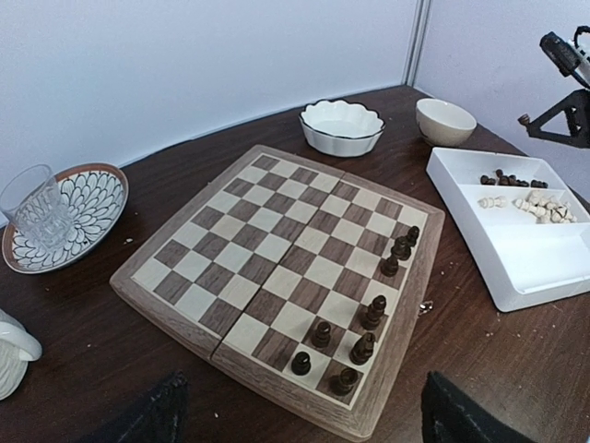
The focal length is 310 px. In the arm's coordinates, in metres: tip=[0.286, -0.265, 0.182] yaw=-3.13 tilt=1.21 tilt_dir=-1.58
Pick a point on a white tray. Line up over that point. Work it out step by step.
White tray: pixel (533, 263)
Going straight down, the gripper lands at: (298, 442)
Gap right in the picture: about 0.318 m
Gap up in the picture: about 0.185 m
Picture right, in the arm's axes = (cos(yaw), sin(yaw)) = (cos(-3.13), sin(-3.13)) = (-1.000, -0.012)
Picture up, in the arm's axes = (-sin(yaw), cos(yaw)) = (0.012, -1.000)
Move = gap right * picture right + gap up * picture up = 0.318 * (-1.000, -0.012) + 0.185 * (0.012, -1.000) = (-0.316, -0.189) m
Target = tip + move = (0.286, -0.265) + (-0.316, -0.189) = (-0.030, -0.454) m
Length of the move = sqrt((-0.316)^2 + (-0.189)^2) = 0.368 m
Lined up to begin with (within 0.02 m)? 0.368 >= 0.02, so no
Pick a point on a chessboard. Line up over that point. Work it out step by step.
Chessboard: pixel (269, 260)
Going straight down, the gripper lands at: (298, 442)
Gap right in the picture: about -0.032 m
Gap up in the picture: about 0.167 m
Picture right, in the arm's axes = (cos(yaw), sin(yaw)) = (cos(-3.13), sin(-3.13)) = (-1.000, -0.012)
Picture up, in the arm's axes = (-sin(yaw), cos(yaw)) = (0.012, -1.000)
Move = gap right * picture right + gap up * picture up = -0.032 * (-1.000, -0.012) + 0.167 * (0.012, -1.000) = (0.034, -0.167) m
Target = tip + move = (0.286, -0.265) + (0.034, -0.167) = (0.320, -0.432) m
Length of the move = sqrt(0.034^2 + (-0.167)^2) = 0.170 m
Lined up to begin with (within 0.02 m)? 0.170 >= 0.02, so no
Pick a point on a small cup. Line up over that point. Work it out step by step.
Small cup: pixel (43, 226)
Going straight down, the gripper lands at: (298, 442)
Gap right in the picture: about -0.319 m
Gap up in the picture: about 0.178 m
Picture right, in the arm's axes = (cos(yaw), sin(yaw)) = (cos(-3.13), sin(-3.13)) = (-1.000, -0.012)
Picture up, in the arm's axes = (-sin(yaw), cos(yaw)) = (0.012, -1.000)
Move = gap right * picture right + gap up * picture up = -0.319 * (-1.000, -0.012) + 0.178 * (0.012, -1.000) = (0.321, -0.174) m
Target = tip + move = (0.286, -0.265) + (0.321, -0.174) = (0.607, -0.439) m
Length of the move = sqrt(0.321^2 + (-0.174)^2) = 0.365 m
Lined up to begin with (within 0.02 m)? 0.365 >= 0.02, so no
